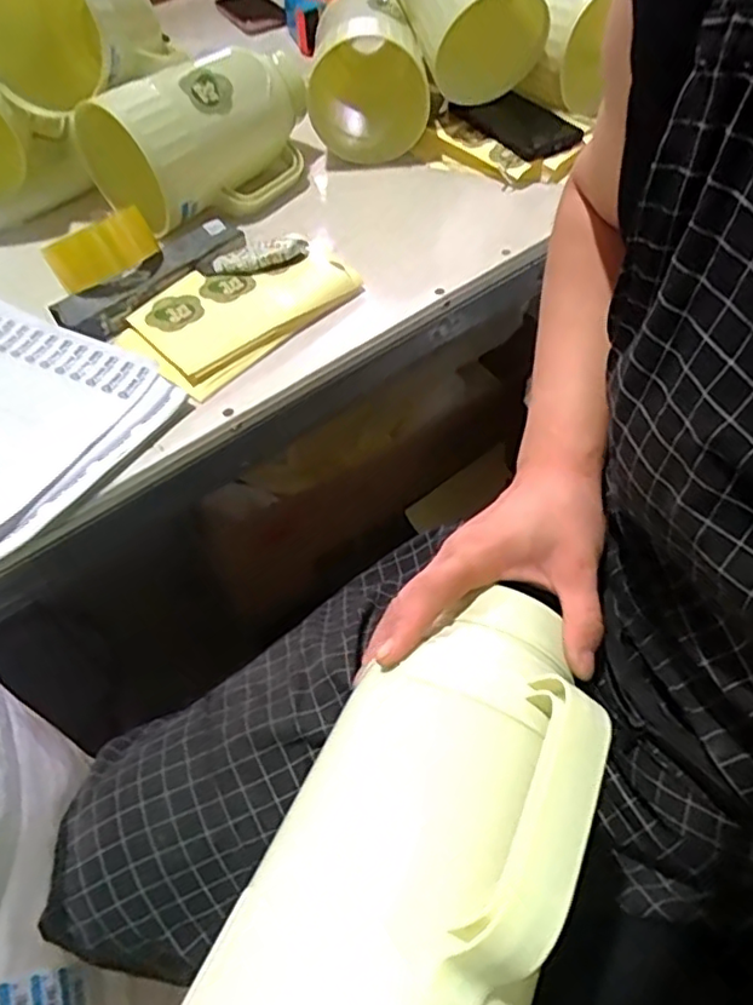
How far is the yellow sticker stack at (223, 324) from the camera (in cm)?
66.4
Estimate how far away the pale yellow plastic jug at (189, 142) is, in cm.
77.8
